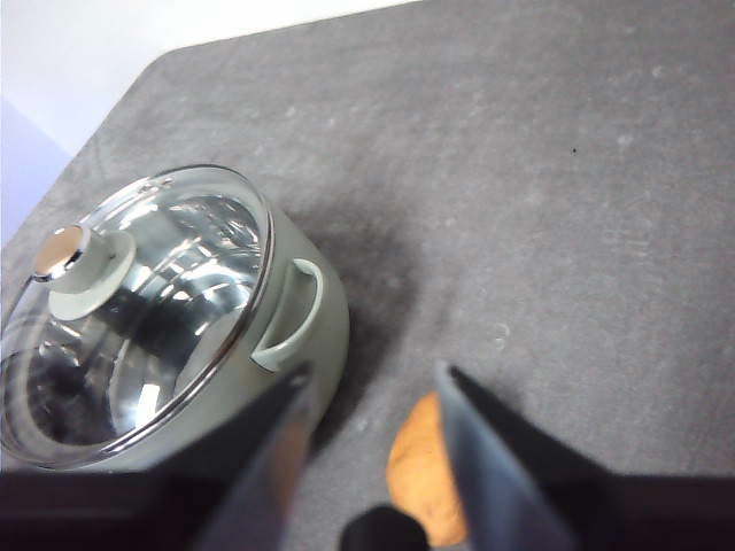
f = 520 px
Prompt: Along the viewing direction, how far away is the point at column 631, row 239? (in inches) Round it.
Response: roughly 15 inches

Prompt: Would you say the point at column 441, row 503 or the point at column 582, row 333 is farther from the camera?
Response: the point at column 582, row 333

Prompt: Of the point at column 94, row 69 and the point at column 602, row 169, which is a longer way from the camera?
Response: the point at column 94, row 69

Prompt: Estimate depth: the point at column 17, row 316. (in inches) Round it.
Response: roughly 16 inches

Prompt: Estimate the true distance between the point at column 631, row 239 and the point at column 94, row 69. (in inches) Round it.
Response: roughly 43 inches

